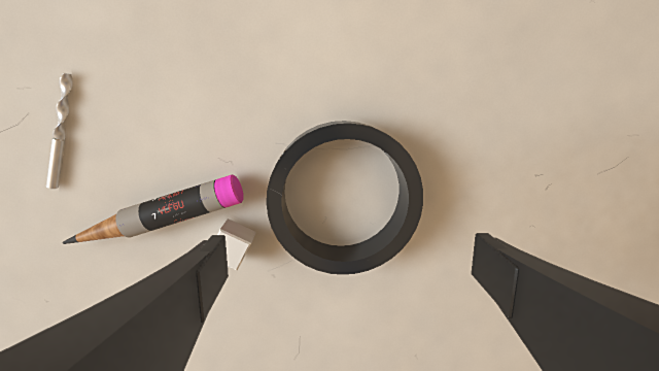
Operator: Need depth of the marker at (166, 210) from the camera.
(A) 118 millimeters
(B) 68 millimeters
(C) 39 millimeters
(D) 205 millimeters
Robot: D
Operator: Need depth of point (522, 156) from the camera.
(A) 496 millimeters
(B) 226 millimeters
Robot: B
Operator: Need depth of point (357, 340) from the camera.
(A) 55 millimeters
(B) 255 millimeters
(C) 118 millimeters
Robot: B
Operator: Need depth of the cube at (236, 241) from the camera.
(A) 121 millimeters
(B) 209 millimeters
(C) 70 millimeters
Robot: B
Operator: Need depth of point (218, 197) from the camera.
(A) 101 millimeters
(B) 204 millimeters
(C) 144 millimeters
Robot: B
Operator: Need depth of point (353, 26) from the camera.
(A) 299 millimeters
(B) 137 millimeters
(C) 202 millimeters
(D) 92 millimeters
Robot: C
